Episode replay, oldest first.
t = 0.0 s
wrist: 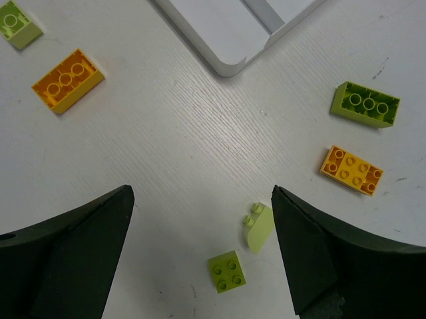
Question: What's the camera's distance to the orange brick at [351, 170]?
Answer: 280 mm

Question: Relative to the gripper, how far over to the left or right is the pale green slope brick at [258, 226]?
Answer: 51 mm to the right

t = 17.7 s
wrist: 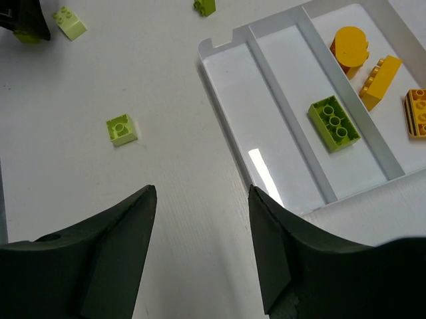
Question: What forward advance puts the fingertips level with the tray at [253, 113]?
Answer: 196 mm

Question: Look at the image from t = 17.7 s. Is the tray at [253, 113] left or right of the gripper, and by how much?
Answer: 59 mm to the right

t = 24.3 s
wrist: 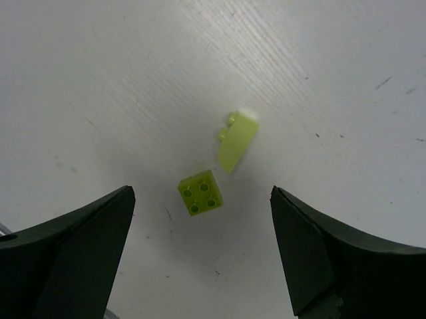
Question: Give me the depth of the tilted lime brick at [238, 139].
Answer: 208 mm

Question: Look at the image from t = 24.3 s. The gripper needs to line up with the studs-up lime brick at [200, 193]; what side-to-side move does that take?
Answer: 5 mm to the left

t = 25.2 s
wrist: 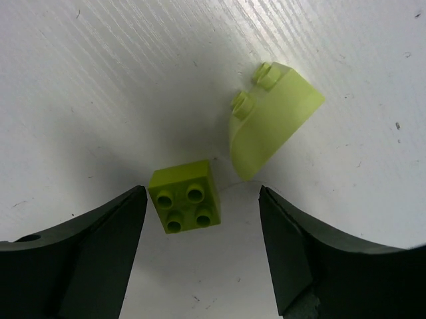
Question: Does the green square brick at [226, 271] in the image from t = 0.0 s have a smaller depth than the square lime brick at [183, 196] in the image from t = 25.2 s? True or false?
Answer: False

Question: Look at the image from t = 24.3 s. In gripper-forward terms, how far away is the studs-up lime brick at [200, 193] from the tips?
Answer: 45 mm

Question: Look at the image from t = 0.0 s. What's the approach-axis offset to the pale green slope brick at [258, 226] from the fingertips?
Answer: 35 mm

